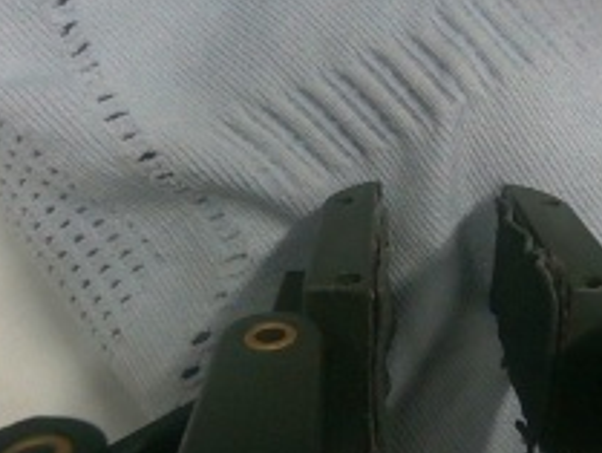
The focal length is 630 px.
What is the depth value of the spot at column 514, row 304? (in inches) 3.5 inches
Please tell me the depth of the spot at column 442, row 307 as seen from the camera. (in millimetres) 108 millimetres
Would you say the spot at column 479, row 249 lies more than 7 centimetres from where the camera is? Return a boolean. True
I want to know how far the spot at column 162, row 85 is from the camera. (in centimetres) 11.8 centimetres
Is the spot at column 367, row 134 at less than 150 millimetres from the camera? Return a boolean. True
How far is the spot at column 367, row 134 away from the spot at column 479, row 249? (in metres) 0.030 metres
